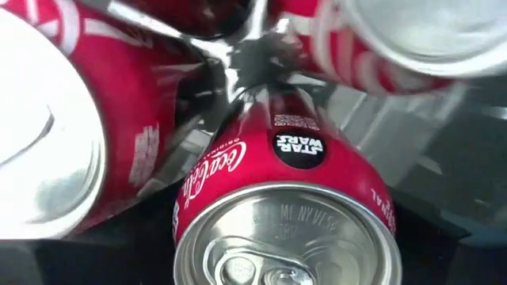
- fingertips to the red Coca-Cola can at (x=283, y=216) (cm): 6
